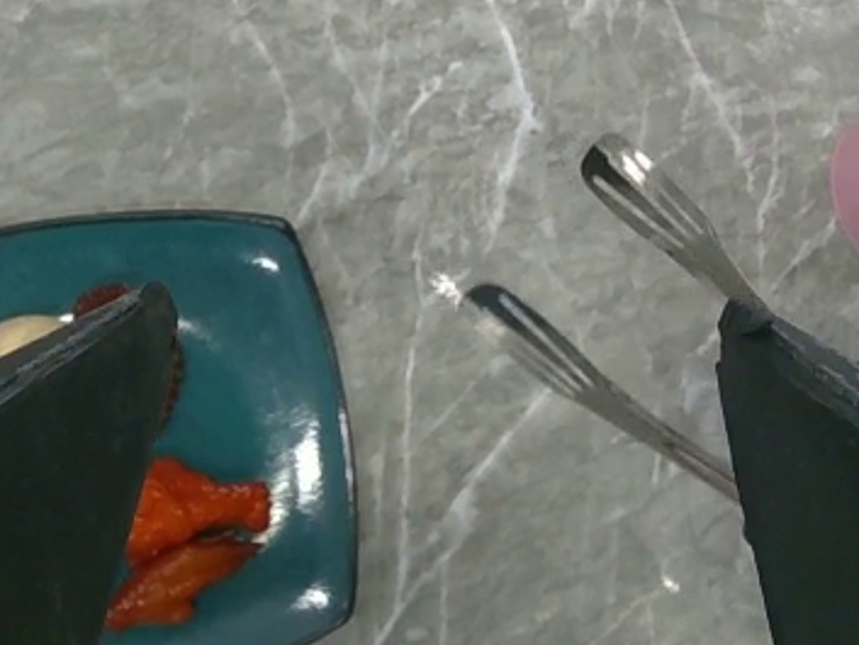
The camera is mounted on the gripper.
* **L/R offset from the fingertips to the teal plate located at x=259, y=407 (mm; use signs: + is right):** -87
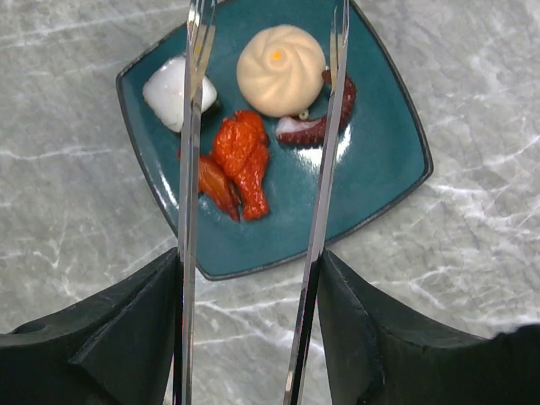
* **L/R offset from the fingertips to the beige bun (mm; positive means right):** 15
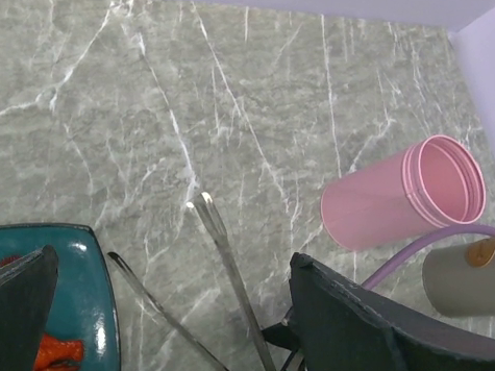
* **L/R offset from the fingertips to the teal plate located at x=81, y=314 (mm; count right as positive):** -98
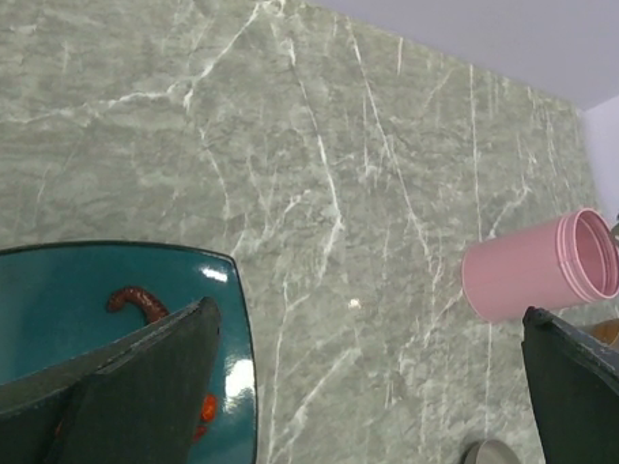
* **L/R offset from the fingertips to the teal plate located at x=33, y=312 (mm; count right as positive):** -222
